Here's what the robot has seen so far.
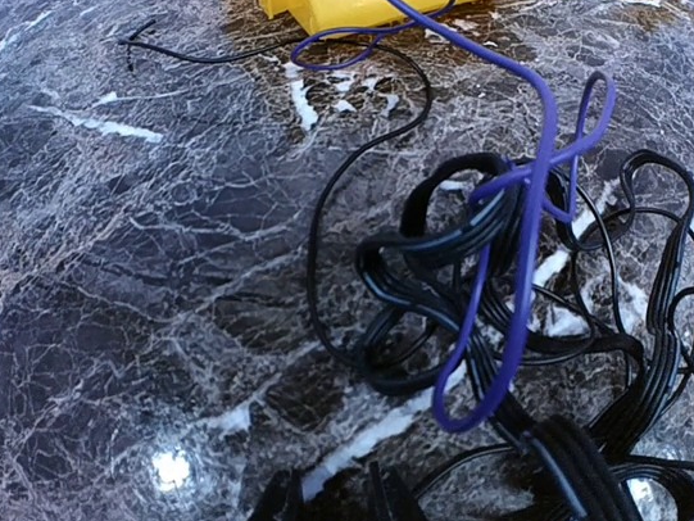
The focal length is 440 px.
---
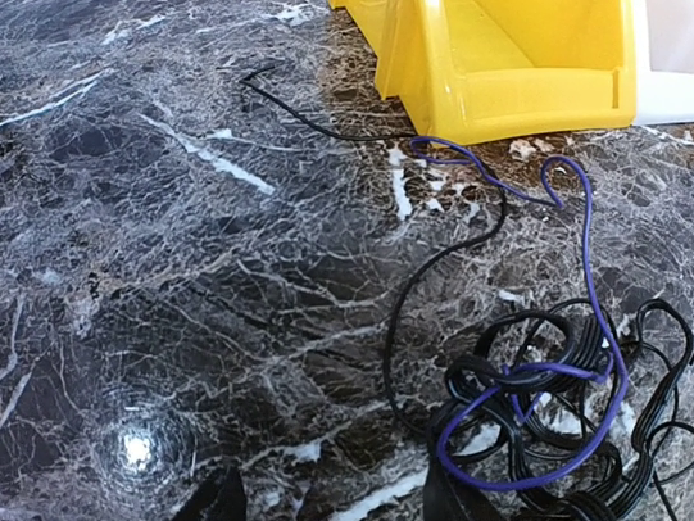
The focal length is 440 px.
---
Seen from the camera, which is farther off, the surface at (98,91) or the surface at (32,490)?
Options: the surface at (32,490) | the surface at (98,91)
the surface at (98,91)
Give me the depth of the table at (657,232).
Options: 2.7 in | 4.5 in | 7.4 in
7.4 in
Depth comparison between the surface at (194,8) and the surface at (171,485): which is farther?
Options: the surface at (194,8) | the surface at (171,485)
the surface at (194,8)
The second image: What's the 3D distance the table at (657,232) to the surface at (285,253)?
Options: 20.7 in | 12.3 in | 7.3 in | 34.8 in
7.3 in
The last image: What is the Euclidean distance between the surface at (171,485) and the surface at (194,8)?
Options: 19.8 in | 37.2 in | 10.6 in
10.6 in
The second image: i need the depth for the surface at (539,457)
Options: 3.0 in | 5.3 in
5.3 in
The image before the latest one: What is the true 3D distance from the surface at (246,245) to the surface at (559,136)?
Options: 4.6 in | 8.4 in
4.6 in
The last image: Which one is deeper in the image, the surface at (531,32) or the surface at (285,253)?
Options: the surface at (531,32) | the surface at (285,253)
the surface at (531,32)
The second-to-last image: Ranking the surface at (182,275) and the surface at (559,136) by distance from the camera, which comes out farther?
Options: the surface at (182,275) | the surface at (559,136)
the surface at (559,136)
